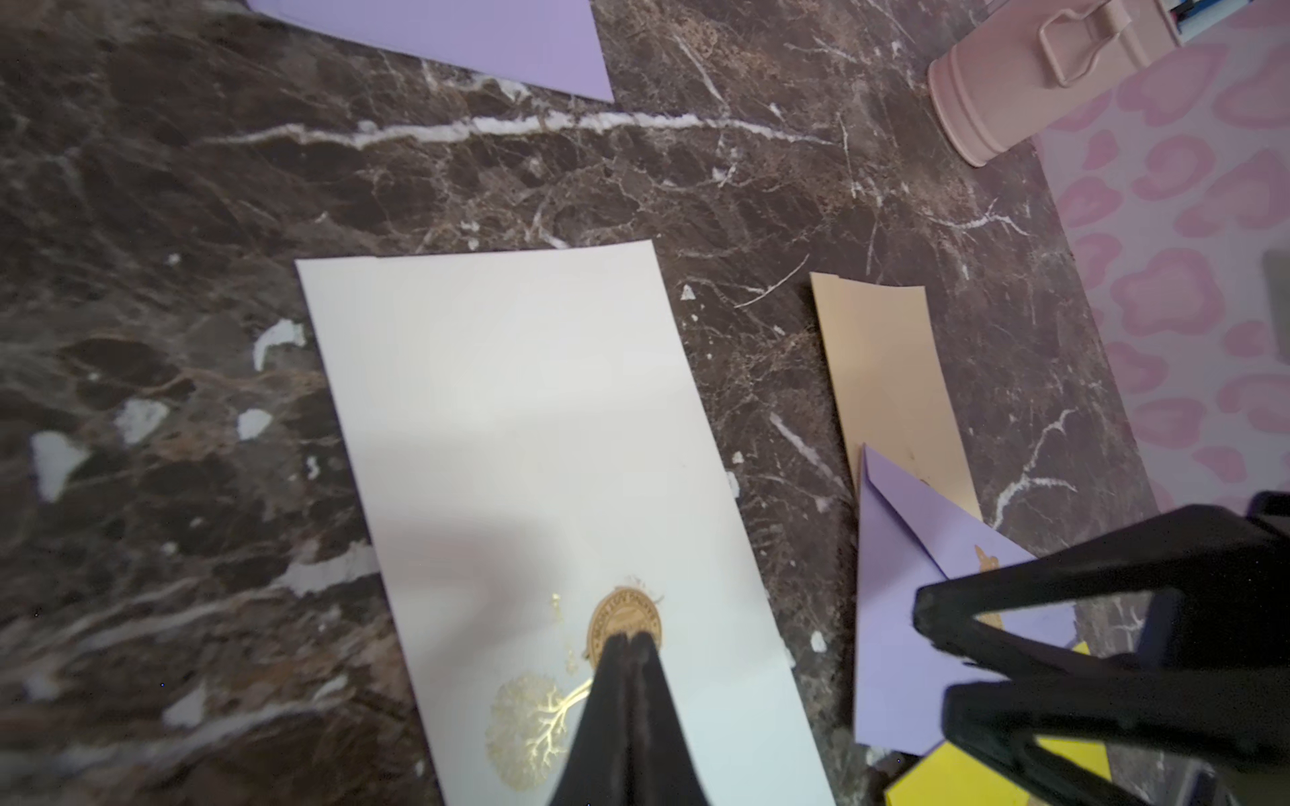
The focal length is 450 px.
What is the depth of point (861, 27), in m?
0.316
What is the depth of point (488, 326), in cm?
12.9
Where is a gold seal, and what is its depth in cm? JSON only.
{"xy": [625, 611], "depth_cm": 13.3}
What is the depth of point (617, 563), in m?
0.134
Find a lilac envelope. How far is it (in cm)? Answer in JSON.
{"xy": [920, 539], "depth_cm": 20.8}
